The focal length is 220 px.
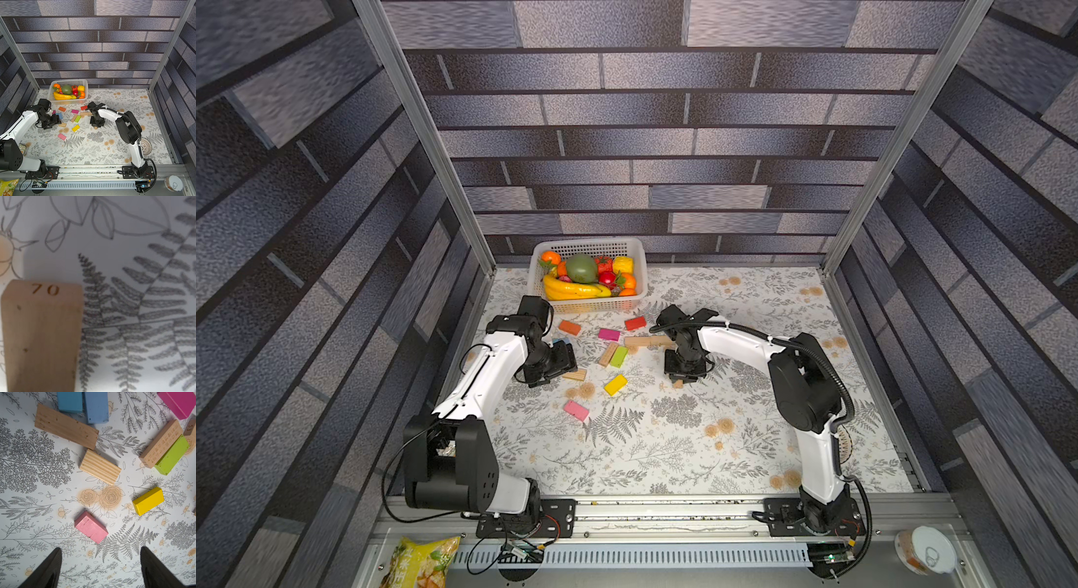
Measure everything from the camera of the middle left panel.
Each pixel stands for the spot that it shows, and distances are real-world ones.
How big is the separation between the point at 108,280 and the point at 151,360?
0.039m

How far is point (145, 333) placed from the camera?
0.096m

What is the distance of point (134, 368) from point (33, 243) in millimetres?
66

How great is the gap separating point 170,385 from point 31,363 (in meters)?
0.066

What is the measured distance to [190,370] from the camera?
4.17 inches

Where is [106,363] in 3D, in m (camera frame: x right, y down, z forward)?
(0.003, 0.029, 0.101)

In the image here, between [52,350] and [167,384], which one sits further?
[167,384]

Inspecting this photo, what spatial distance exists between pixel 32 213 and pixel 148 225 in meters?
0.038

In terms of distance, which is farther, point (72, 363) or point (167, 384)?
point (167, 384)

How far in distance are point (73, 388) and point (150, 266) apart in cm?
4.8

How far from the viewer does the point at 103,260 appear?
82 mm

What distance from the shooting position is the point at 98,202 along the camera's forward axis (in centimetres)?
7.4

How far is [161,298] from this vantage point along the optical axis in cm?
9.1

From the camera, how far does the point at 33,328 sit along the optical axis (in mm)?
68

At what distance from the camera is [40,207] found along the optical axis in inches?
2.85

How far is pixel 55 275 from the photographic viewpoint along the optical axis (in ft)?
0.270

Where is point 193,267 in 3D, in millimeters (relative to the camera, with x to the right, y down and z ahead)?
(31, -8, 87)

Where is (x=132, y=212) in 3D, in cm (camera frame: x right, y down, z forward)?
(1.0, -2.4, 7.7)

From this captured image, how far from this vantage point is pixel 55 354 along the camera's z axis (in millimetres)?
72

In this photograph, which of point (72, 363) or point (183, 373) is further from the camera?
point (183, 373)
